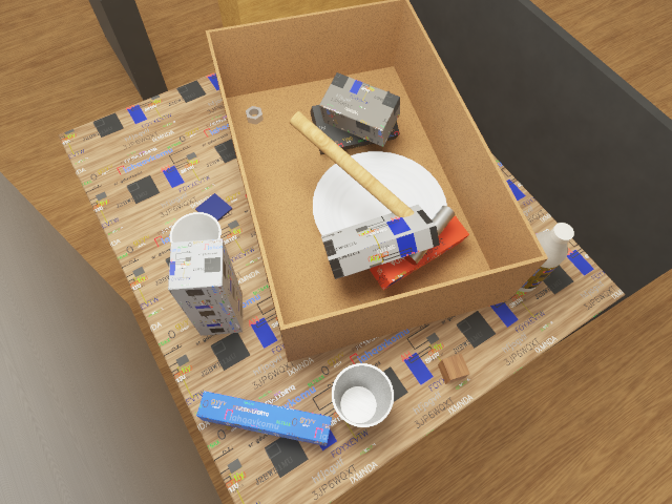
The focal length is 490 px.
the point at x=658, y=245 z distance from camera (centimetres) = 94
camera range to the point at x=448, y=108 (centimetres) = 90
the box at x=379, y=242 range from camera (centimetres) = 75
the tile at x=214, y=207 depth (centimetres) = 93
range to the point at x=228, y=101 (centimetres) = 105
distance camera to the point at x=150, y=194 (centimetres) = 94
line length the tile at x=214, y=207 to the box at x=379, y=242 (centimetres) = 35
